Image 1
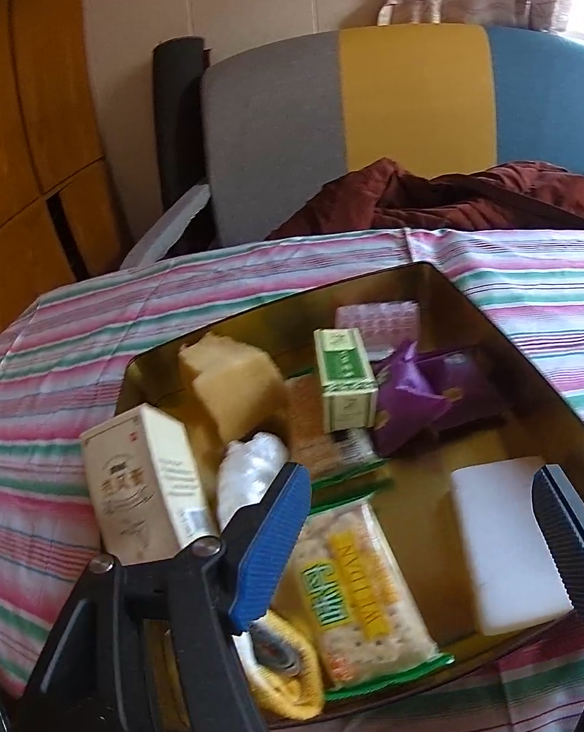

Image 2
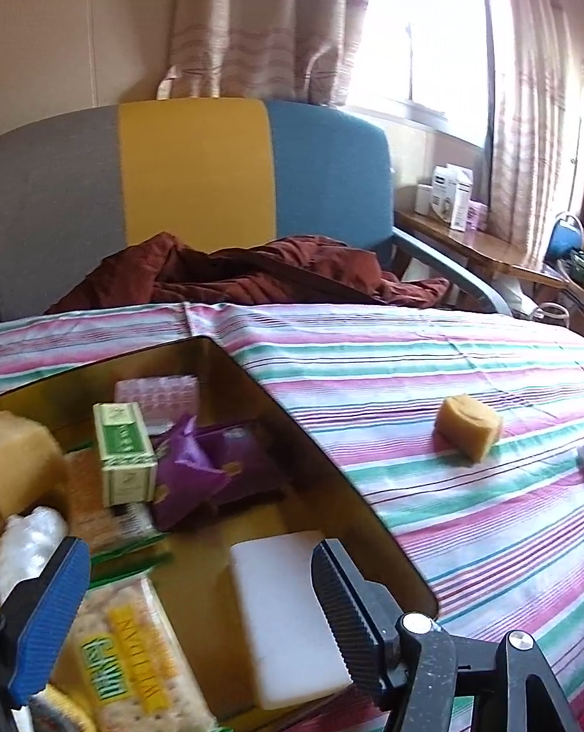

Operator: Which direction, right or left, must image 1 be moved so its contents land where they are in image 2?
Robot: Left
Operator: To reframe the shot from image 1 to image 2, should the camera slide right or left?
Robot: Right
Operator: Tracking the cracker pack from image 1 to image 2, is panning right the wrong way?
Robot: Yes
